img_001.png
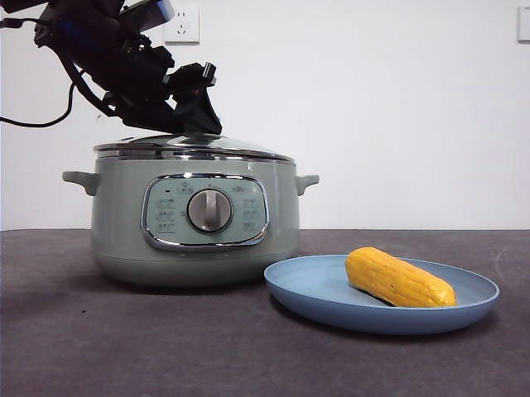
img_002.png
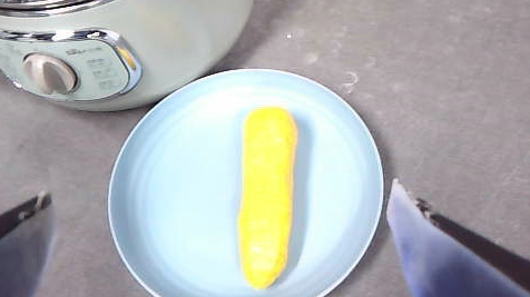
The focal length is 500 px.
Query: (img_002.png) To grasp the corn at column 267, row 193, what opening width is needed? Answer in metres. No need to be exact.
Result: 0.03
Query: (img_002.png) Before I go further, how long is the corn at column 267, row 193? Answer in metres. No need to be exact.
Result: 0.13
